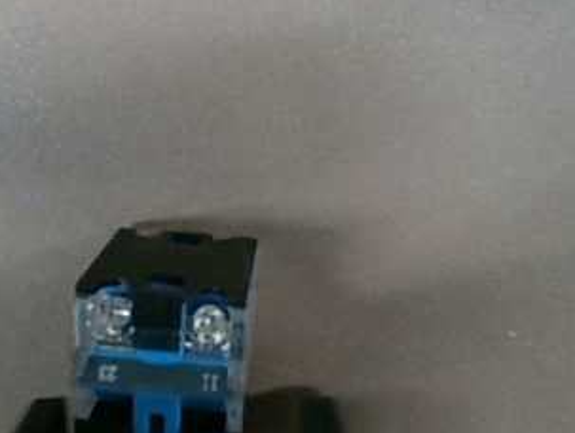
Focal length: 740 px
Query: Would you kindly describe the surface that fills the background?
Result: It is a plain, greyish-brown surface with a few soft shadows.
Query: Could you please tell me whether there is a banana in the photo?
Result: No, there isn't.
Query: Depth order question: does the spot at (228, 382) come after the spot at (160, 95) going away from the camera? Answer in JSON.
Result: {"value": false}
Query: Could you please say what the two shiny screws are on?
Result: The black and blue component.
